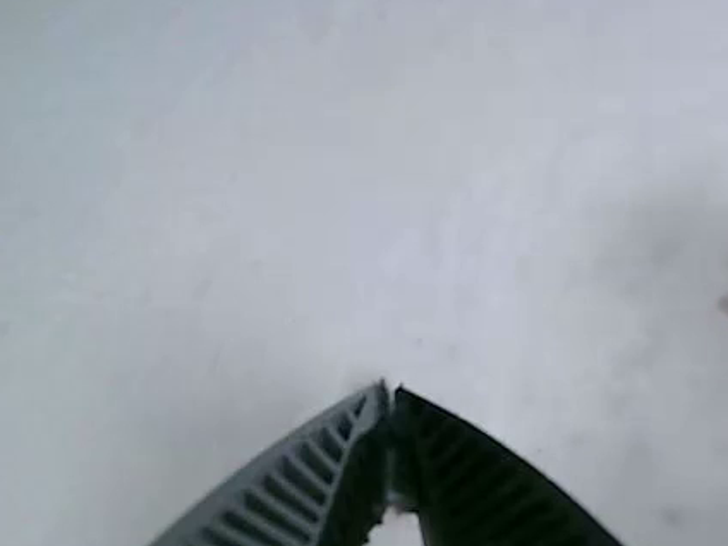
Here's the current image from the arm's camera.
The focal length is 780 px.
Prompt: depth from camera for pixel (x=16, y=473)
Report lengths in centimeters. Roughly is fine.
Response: Pixel (x=16, y=473) sits about 22 cm away.

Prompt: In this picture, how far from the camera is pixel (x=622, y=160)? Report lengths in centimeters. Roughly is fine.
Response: Close to 22 cm.

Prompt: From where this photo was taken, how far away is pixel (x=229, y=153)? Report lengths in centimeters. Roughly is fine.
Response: About 25 cm from the camera.

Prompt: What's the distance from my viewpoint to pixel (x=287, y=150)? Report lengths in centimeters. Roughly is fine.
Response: 25 cm.

